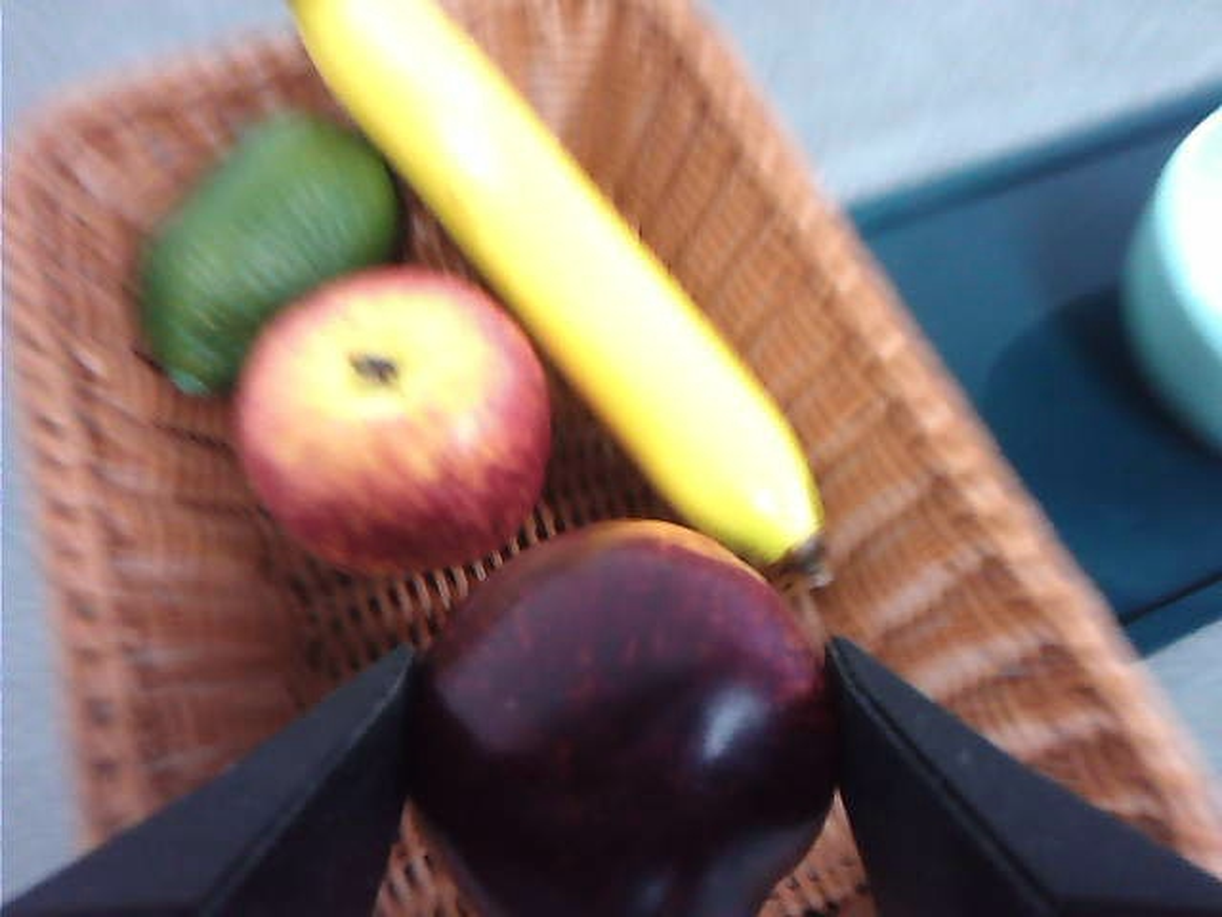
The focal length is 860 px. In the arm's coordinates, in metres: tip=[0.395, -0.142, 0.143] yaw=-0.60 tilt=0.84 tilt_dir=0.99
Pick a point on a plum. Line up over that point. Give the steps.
Plum: at (625, 717)
Spot straight below the gripper: (632, 667)
Error right in the image ≈ 0.000 m
Error up in the image ≈ -0.010 m
Image right, in the arm's axes = (cos(yaw), sin(yaw)) = (cos(-0.60), sin(-0.60)) = (0.825, -0.565)
Image up, in the arm's axes = (-sin(yaw), cos(yaw)) = (0.565, 0.825)
Move = error right × image right + error up × image up = 0.000 × (0.825, -0.565) + (-0.010) × (0.565, 0.825) = (-0.006, -0.008) m
Target = tip + move = (0.395, -0.142) + (-0.006, -0.008) = (0.389, -0.150) m
Distance to move = √((-0.006)² + (-0.008)²) = 0.010 m
Lined up already (within 0.02 m)? 0.010 < 0.02, so yes
